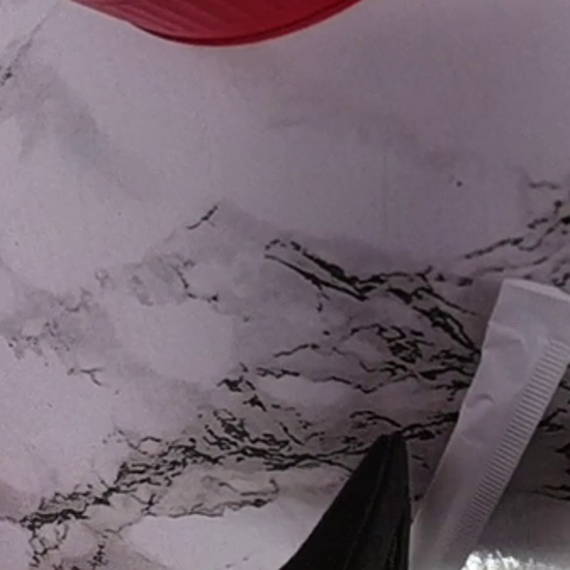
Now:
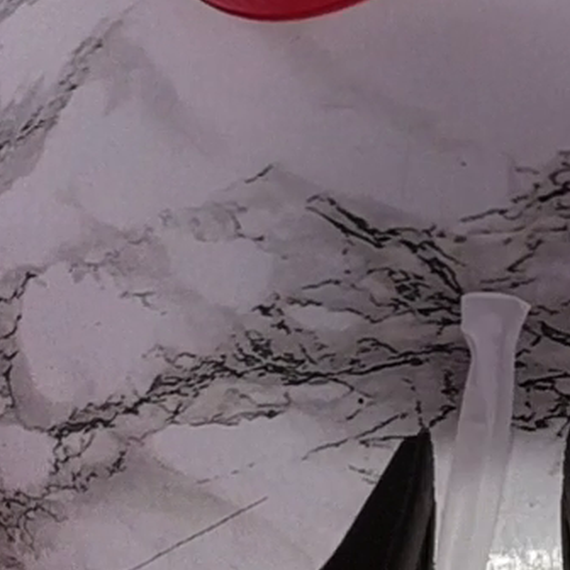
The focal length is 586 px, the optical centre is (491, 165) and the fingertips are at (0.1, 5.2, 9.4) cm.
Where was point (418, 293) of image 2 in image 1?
[418, 352]
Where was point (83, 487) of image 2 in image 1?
out of view
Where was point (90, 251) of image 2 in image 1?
[27, 323]
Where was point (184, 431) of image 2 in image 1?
[163, 523]
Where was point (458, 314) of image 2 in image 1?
[472, 372]
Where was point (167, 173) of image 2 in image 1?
[97, 224]
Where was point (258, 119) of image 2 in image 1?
[196, 148]
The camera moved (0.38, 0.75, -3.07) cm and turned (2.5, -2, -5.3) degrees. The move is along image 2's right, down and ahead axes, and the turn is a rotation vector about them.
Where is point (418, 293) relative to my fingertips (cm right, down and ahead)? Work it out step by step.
Match in image 1: (418, 352)
Lens distortion: small
With the camera's turn undone = (418, 352) rotated by (-2.5, 2, 5.3) degrees = (419, 373)
Disparity in y = 373 - 293 = 80 px
Pixels from centre = 373 - 165 = 208 px
Depth = (focal length * move down - pixels from centre * move ahead) / disparity = (586 * 0.75 - 208 * (-3.07)) / 80 = (439.5 - (-638.56)) / 80 = 1078.06 / 80 = 13.5 cm
Right of the camera = (x - centre x) * depth / focal length = (418 - 491) * 13.5 / 586 = -1.7 cm
Down from the camera = (y - centre y) * depth / focal length = (293 - 165) * 13.5 / 586 = 2.9 cm
Offset = (right, down, depth) - fingertips = (-1.7, 2.9, 13.5) - (0.1, 5.2, 9.4) = (-1.8, -2.3, 4.1) cm
Between the fingers? no
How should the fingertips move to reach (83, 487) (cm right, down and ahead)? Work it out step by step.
Match in image 1: out of view, so can't triangulate
Depth ≈ 13.4 cm
Right of the camera ≈ -12.9 cm
Down from the camera ≈ 10.2 cm
Offset = (right, down, depth) - fingertips = (-12.9, 10.2, 13.4) - (0.1, 5.2, 9.4) = (-13.0, 5.0, 4.0) cm
Between the fingers? no
